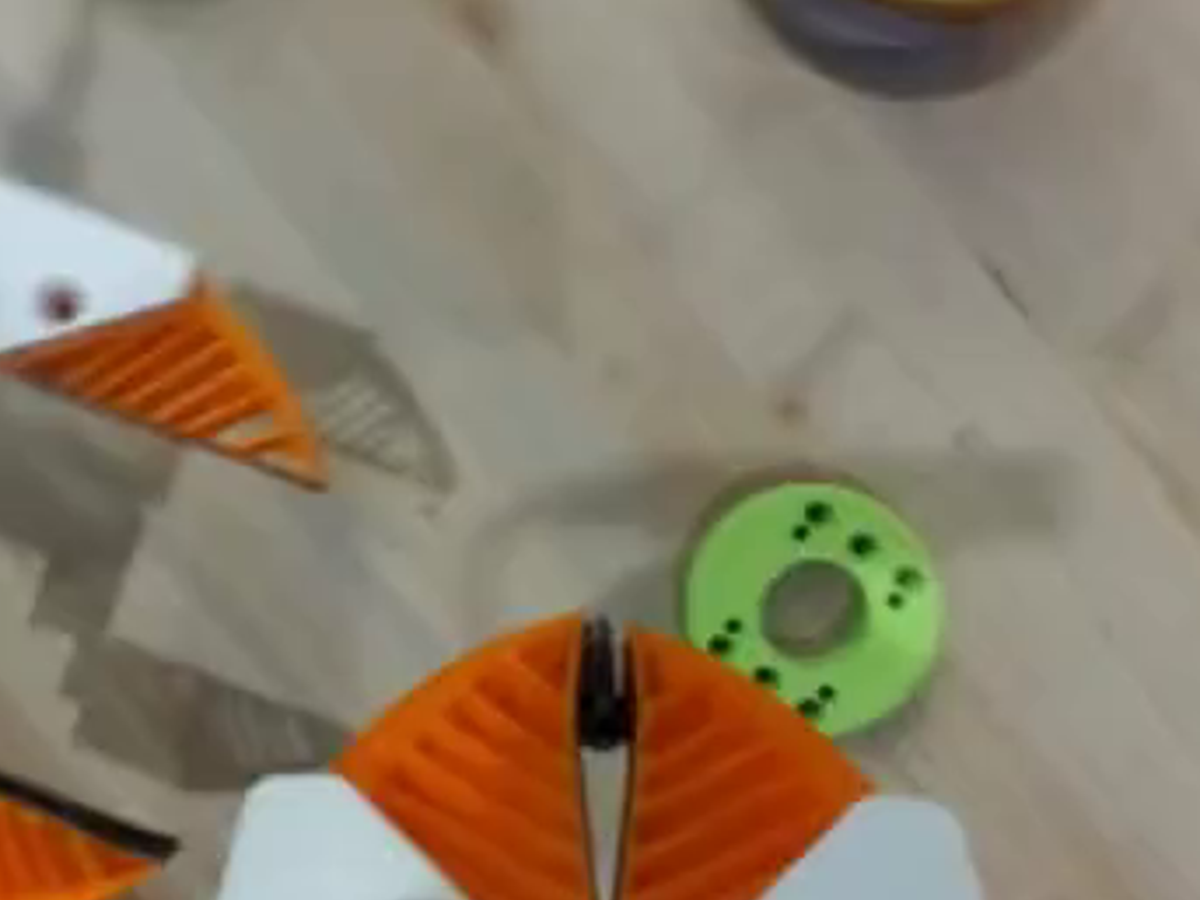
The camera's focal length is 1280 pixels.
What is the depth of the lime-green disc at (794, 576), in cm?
44.7
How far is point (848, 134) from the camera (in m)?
0.443
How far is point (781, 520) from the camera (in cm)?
43.9
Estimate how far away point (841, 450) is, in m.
0.455
